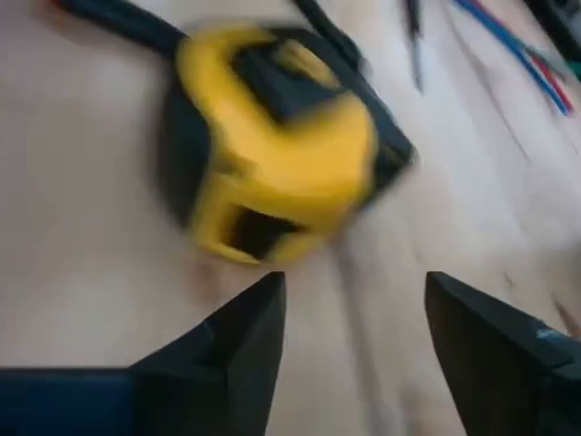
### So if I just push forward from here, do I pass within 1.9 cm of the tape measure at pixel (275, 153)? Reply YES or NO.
NO

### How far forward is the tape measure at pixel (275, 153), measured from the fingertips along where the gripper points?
Roughly 14 mm.

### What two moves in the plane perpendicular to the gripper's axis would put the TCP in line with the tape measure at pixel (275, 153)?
Left by 23 mm, up by 34 mm.

